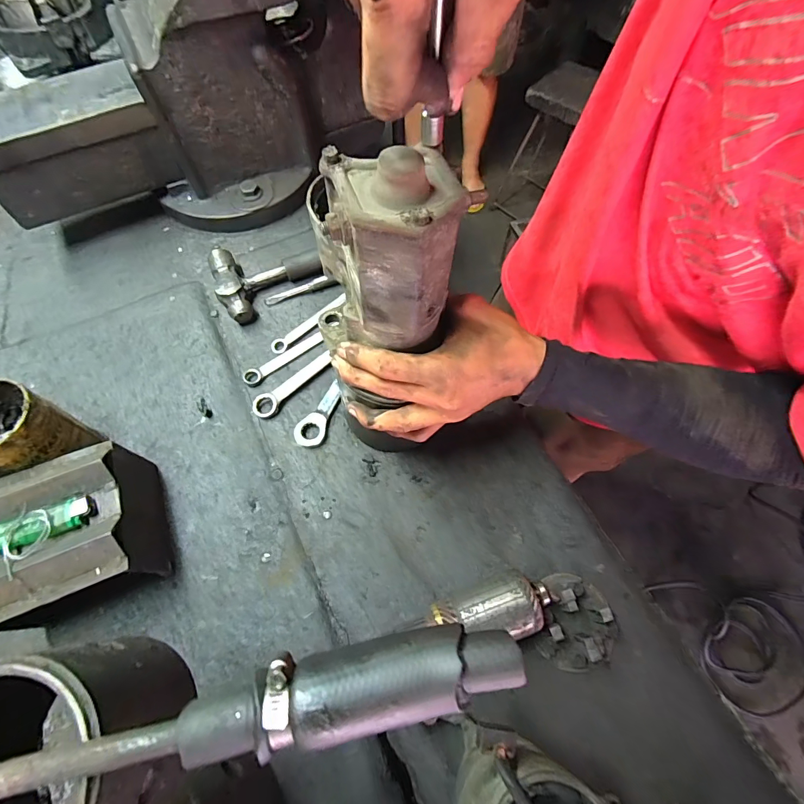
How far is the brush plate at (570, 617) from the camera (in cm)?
35.7
